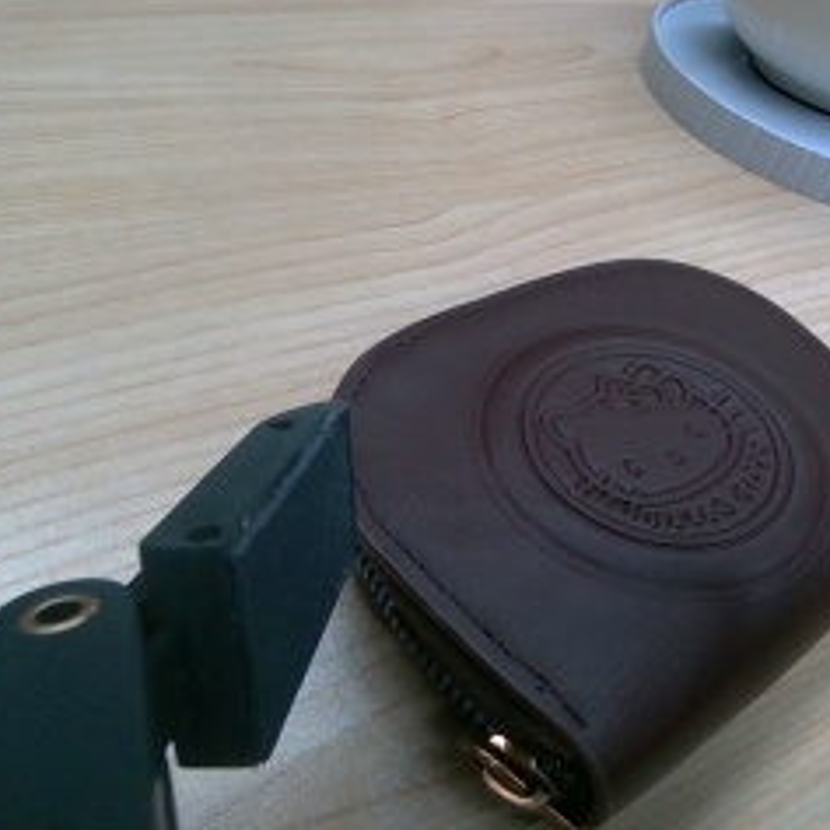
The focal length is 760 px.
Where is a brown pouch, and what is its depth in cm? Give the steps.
Location: (604, 418)
Edges: (495, 295), (750, 698)
Size in the image = sqrt((750 - 495)**2 + (698 - 295)**2) = 477 px
True size ~ 8.8 cm
Distance from the camera = focal length * true size / size in the image = 760 * 8.8 / 477 = 14.0 cm
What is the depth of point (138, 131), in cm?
21.7
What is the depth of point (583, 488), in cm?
12.5
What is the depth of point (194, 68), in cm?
24.6
